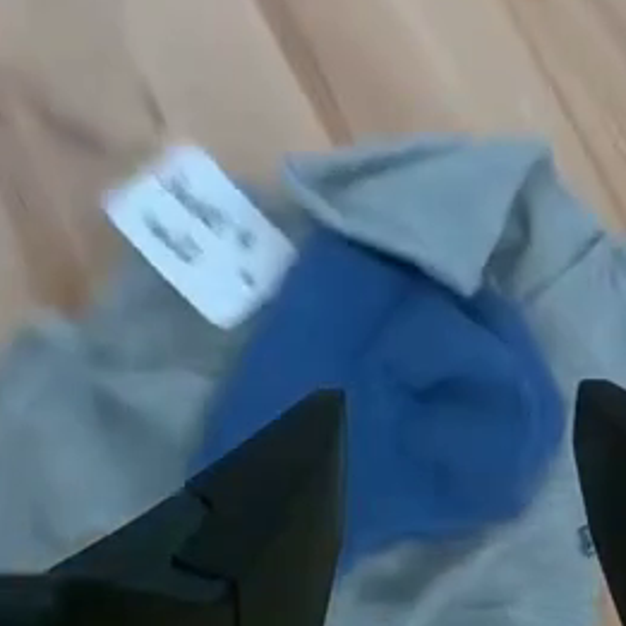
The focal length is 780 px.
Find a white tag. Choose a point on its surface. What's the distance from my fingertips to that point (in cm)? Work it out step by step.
Where the fingertips would meet: at (474, 420), depth: about 11.0 cm
White tag: at (212, 243), depth: about 22.4 cm
Ahead = object depth - fingertip depth = 22.4 - 11.0 = 11.4 cm
Right of the fingertips: about -6.5 cm
Down from the fingertips: about -3.1 cm
Straight-line distance = sqrt(ahead^2 + right^2 + down^2) = sqrt(11.4^2 + (-6.5)^2 + (-3.1)^2) = 13.5 cm
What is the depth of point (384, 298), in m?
0.215
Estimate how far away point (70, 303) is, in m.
0.234
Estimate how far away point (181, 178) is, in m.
0.229
